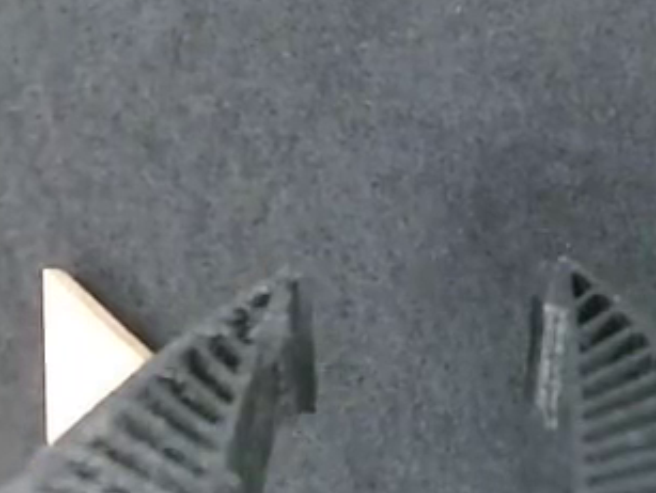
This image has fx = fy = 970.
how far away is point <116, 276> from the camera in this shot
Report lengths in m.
Roughly 0.171 m from the viewpoint.
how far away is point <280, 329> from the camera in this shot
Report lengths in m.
Roughly 0.113 m from the viewpoint.
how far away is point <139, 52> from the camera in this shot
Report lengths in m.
Roughly 0.171 m from the viewpoint.
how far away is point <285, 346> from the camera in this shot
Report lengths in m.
Roughly 0.114 m from the viewpoint.
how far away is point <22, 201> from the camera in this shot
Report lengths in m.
Roughly 0.174 m from the viewpoint.
